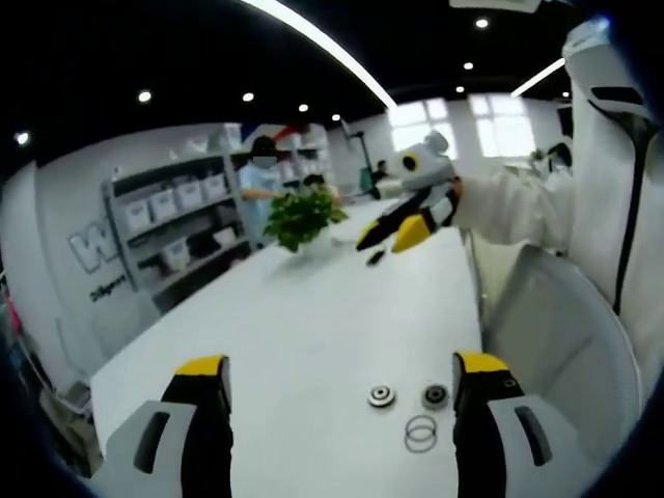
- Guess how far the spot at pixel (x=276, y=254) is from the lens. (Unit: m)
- 1.23 m
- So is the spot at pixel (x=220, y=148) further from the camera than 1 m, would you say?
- yes
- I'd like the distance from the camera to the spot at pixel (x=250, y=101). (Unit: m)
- 3.03 m
